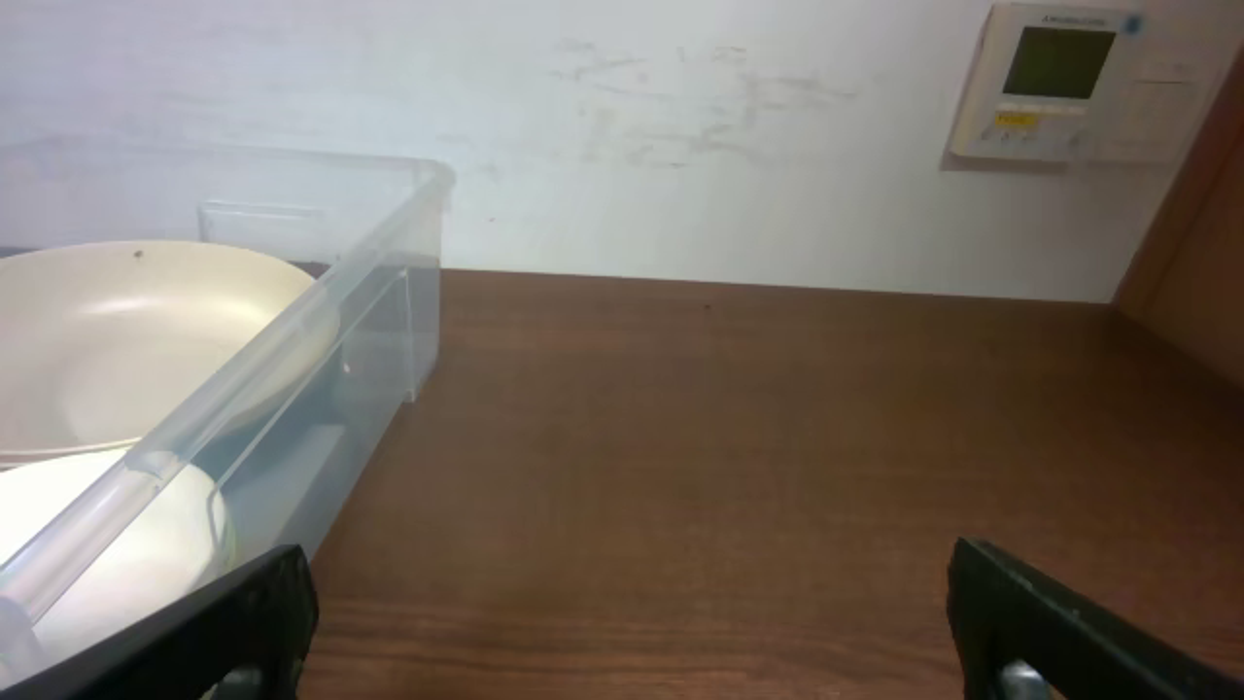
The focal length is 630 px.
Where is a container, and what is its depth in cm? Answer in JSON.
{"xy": [292, 370], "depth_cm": 23.8}
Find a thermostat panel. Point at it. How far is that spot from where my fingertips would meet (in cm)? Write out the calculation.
Where the fingertips would meet: pixel (615, 579), depth ~ 9.5 cm
Thermostat panel: pixel (1068, 78), depth ~ 53.8 cm
Forward = object depth - fingertip depth = 53.8 - 9.5 = 44.3 cm
Right of the fingertips ~ 39.0 cm
Down from the fingertips ~ -26.7 cm
Total distance = sqrt(forward**2 + right**2 + down**2) = sqrt(44.3**2 + 39.0**2 + (-26.7)**2) = 64.8 cm
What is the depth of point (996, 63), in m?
0.530
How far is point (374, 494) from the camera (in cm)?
34.3
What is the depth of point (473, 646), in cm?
26.7
